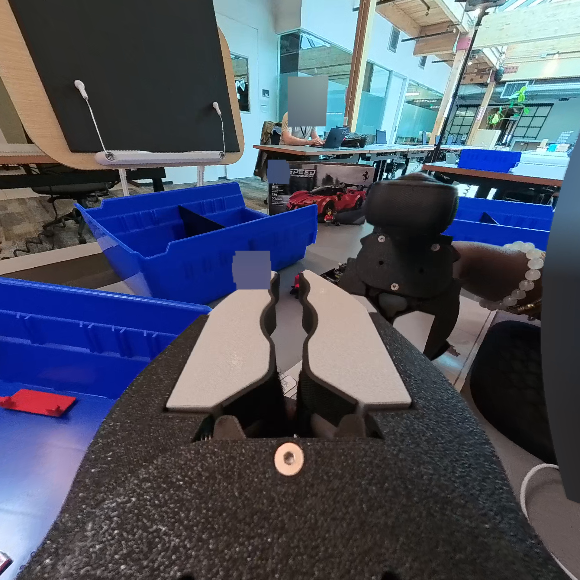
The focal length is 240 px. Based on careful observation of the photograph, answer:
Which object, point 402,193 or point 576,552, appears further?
point 576,552

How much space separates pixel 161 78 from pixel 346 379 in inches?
21.35

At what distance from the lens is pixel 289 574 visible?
37 mm

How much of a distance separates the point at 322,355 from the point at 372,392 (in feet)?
0.06

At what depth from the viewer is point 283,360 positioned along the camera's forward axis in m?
0.26

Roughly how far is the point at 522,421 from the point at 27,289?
381 millimetres

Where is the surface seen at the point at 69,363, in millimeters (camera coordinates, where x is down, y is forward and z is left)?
(58, 191, 174)

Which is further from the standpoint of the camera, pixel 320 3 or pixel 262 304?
pixel 320 3

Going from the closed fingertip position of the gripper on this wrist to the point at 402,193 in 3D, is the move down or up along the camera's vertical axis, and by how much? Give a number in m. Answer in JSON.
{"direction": "up", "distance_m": 0.040}

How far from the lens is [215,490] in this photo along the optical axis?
46 mm

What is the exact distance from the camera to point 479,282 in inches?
9.32

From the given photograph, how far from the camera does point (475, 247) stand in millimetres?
228

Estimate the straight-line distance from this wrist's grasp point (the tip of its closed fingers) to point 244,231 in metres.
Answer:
0.19

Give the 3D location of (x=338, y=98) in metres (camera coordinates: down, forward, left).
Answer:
(-3.708, 4.708, -0.932)

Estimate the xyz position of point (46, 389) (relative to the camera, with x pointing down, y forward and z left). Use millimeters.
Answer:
(85, 206, 206)

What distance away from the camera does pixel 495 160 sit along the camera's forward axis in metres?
1.43

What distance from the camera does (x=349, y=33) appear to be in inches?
188.59

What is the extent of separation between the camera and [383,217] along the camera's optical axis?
0.13 m

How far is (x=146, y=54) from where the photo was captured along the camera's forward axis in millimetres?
377

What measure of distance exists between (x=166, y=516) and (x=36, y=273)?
50.0 cm

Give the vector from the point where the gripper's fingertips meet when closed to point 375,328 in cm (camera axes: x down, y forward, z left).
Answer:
(2.3, -5.7, -3.1)

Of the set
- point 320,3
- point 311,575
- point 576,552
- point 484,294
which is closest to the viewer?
point 311,575

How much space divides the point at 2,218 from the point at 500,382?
12.825ft

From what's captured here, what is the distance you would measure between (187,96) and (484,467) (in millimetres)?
577

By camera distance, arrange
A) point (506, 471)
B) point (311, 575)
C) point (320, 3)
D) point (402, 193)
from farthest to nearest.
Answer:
point (320, 3) → point (506, 471) → point (402, 193) → point (311, 575)

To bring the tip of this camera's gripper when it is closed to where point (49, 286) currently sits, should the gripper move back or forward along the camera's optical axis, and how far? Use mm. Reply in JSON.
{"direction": "forward", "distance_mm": 19}

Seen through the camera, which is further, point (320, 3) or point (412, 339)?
point (320, 3)
